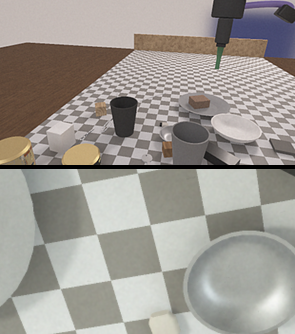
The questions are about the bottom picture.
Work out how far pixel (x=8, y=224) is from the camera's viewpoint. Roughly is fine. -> 37cm.
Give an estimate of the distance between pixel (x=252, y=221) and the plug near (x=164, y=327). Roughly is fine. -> 10cm.
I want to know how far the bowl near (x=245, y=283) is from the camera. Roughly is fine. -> 39cm.
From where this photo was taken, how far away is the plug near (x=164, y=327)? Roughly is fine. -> 41cm.
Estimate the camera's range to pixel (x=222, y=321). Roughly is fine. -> 39cm.
